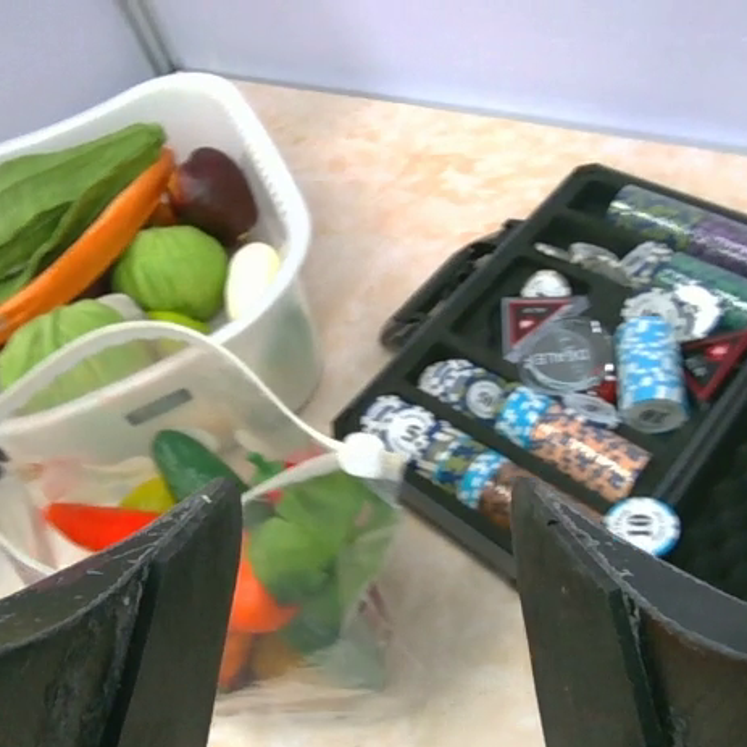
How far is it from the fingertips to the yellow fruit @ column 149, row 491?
0.233 m

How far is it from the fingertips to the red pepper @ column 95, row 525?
0.222 m

